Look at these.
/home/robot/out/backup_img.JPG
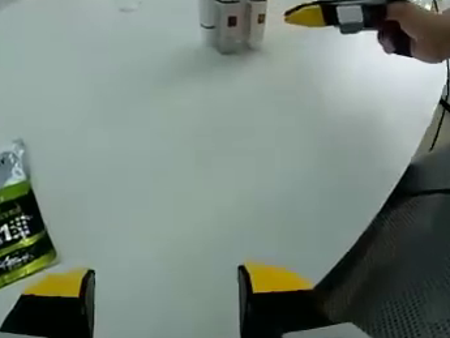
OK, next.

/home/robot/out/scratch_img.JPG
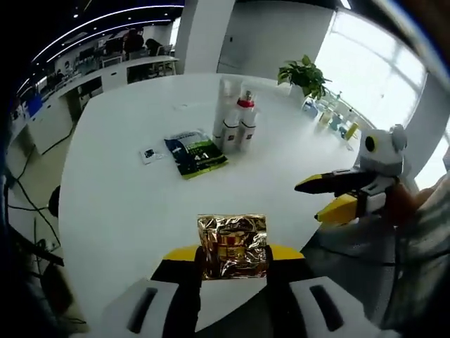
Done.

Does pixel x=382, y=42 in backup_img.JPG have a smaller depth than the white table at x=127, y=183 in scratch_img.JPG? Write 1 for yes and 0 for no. 0
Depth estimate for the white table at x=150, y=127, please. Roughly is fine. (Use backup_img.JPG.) 27 centimetres
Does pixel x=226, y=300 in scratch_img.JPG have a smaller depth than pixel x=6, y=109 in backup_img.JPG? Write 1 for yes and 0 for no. 1
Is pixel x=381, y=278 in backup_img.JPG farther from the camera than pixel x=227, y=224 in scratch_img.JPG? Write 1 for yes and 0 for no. 1
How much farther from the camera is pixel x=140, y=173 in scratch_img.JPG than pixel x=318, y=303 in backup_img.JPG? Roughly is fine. 20 centimetres
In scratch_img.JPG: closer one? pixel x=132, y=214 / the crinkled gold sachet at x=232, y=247 The crinkled gold sachet at x=232, y=247
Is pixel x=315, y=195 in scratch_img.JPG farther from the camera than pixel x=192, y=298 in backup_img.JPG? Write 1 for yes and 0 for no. 1
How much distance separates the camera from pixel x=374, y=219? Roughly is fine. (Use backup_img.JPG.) 22 centimetres
